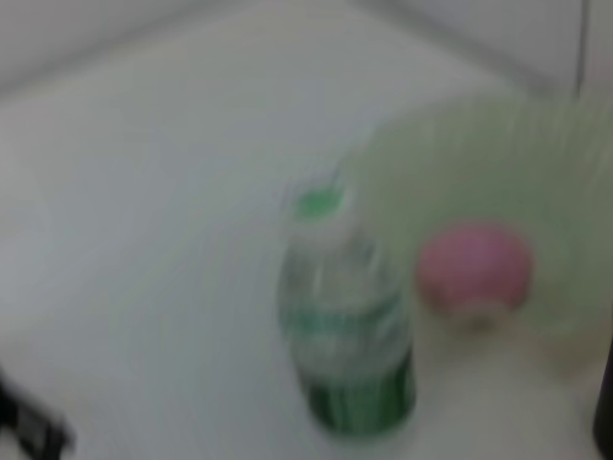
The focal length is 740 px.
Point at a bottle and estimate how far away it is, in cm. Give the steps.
Position in the image: (346, 333)
Endpoints: (280, 328), (401, 287)
Apparent size = √((401 − 280)² + (328 − 287)²) = 128 px
True size ≈ 5.9 cm
Depth = focal length × true size / apparent size = 740 × 5.9 / 128 = 34.1 cm
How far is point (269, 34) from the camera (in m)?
0.803
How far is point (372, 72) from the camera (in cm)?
70.8
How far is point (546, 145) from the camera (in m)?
0.516
